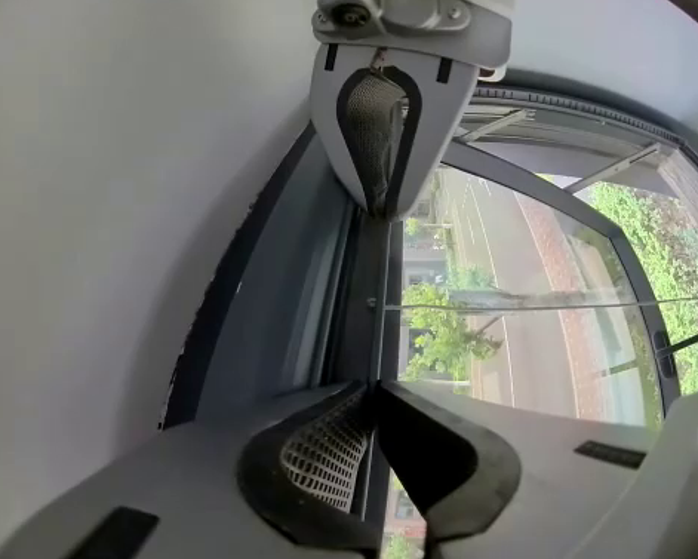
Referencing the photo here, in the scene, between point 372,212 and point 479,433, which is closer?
point 479,433

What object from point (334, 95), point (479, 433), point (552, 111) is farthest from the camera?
point (552, 111)

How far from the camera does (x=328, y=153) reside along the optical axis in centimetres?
13.2

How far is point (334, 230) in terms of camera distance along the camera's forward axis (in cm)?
13.8

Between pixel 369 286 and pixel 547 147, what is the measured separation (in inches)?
21.40

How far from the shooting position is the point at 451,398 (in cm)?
7.9

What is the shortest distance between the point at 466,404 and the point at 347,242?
11.0 centimetres

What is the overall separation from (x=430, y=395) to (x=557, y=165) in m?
0.618

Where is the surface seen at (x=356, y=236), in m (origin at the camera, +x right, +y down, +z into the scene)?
(0.005, -0.028, 0.145)

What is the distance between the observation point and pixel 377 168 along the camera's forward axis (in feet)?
0.440

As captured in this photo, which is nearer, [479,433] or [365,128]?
[479,433]

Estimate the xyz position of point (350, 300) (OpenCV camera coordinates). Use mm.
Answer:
(1, 12, 130)

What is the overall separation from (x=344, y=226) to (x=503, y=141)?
0.448 metres

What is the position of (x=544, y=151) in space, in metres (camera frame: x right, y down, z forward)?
(0.426, -0.283, 0.345)

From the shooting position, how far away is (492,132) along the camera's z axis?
33.6 centimetres

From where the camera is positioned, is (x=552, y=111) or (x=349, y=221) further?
(x=552, y=111)

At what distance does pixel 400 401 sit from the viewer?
3.32 inches

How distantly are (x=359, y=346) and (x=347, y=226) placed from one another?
0.076 m

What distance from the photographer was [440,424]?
0.063 metres

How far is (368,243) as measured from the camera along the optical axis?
0.465ft

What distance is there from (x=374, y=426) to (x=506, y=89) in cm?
50.2

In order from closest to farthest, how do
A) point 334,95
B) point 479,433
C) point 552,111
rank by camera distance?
point 479,433
point 334,95
point 552,111

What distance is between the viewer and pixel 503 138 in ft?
1.128
